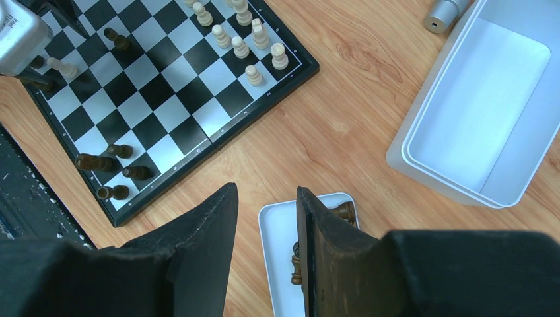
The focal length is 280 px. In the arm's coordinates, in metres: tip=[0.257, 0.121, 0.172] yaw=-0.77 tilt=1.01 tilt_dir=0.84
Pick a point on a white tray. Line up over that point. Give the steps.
White tray: at (277, 214)
Spot straight below the gripper: (283, 193)
Gap right in the picture: about -0.007 m
Gap up in the picture: about -0.023 m
Picture right, in the arm's axes = (cos(yaw), sin(yaw)) = (cos(-0.77), sin(-0.77)) = (0.718, -0.696)
Picture up, in the arm's axes = (-sin(yaw), cos(yaw)) = (0.696, 0.718)
Move = gap right * picture right + gap up * picture up = -0.007 * (0.718, -0.696) + (-0.023) * (0.696, 0.718) = (-0.021, -0.012) m
New position = tip + move = (0.257, 0.121) + (-0.021, -0.012) = (0.236, 0.109) m
Distance to move = sqrt((-0.021)^2 + (-0.012)^2) = 0.024 m
Lined up before moving (within 0.02 m)? 0.024 >= 0.02, so no
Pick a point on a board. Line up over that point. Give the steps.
Board: at (160, 97)
Spot straight below the gripper: (283, 193)
Gap right in the picture: about -0.137 m
Gap up in the picture: about 0.107 m
Picture right, in the arm's axes = (cos(yaw), sin(yaw)) = (cos(-0.77), sin(-0.77)) = (0.718, -0.696)
Picture up, in the arm's axes = (-sin(yaw), cos(yaw)) = (0.696, 0.718)
Move = gap right * picture right + gap up * picture up = -0.137 * (0.718, -0.696) + 0.107 * (0.696, 0.718) = (-0.024, 0.172) m
New position = tip + move = (0.257, 0.121) + (-0.024, 0.172) = (0.233, 0.293) m
Distance to move = sqrt((-0.024)^2 + 0.172^2) = 0.174 m
Lined up before moving (within 0.02 m)? 0.174 >= 0.02, so no
